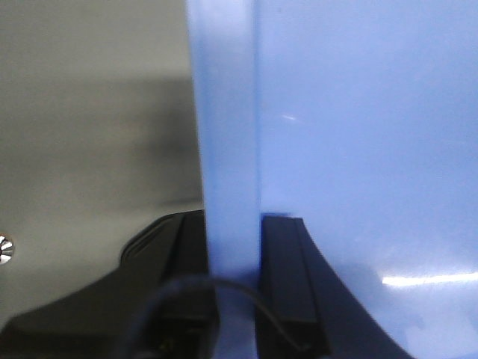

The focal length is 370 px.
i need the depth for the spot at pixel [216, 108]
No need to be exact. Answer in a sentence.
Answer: The spot at pixel [216, 108] sits about 7 centimetres away.
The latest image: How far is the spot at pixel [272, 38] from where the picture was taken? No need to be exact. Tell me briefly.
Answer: 11 centimetres.
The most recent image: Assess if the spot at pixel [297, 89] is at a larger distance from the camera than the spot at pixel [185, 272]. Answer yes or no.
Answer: yes
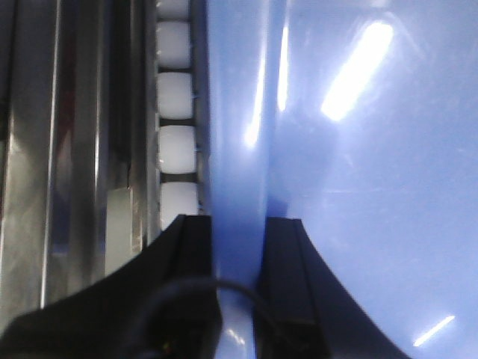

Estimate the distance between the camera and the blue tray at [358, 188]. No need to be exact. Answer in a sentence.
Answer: I'd estimate 17 centimetres.
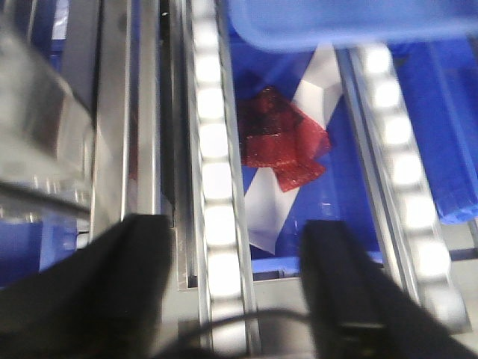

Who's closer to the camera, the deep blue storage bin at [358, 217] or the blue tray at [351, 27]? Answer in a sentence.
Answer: The blue tray is the nearer one.
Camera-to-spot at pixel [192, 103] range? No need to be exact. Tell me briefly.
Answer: Around 32 centimetres.
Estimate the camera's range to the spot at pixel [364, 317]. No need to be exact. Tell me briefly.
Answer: 7 centimetres, roughly.
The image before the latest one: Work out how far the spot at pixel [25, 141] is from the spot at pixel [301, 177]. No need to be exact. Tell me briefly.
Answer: Somewhere around 16 centimetres.
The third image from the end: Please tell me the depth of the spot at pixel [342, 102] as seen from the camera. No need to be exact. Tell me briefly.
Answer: 12 centimetres from the camera.
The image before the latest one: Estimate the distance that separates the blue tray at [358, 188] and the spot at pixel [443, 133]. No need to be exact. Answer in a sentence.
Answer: The distance is about 4 centimetres.
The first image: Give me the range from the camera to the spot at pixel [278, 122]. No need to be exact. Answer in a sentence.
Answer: Its depth is about 12 centimetres.
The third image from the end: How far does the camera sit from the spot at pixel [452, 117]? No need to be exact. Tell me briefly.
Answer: Depth: 13 centimetres.
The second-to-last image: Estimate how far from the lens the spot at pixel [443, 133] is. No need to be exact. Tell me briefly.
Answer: Estimated at 16 centimetres.
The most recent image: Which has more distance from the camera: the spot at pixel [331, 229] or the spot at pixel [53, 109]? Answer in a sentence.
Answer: That would be the spot at pixel [53, 109].
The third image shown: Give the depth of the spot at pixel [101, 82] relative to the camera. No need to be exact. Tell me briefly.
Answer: Approximately 31 centimetres.
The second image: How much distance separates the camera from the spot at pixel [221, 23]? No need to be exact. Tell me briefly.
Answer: 8 centimetres from the camera.
